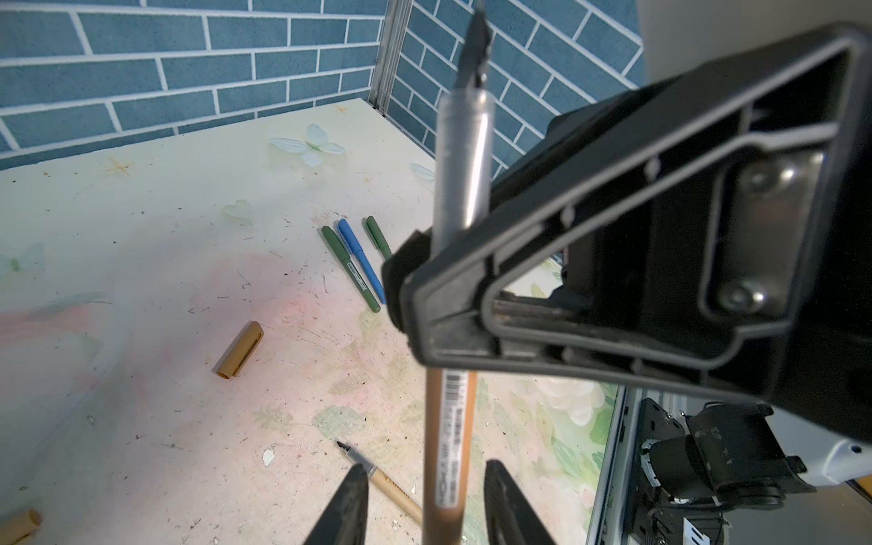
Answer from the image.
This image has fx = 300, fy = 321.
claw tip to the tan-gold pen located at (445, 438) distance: 2 cm.
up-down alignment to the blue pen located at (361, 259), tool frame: Down by 6 cm.
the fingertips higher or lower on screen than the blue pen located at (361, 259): Lower.
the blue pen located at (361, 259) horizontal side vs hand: Left.
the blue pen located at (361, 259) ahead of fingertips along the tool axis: 33 cm.
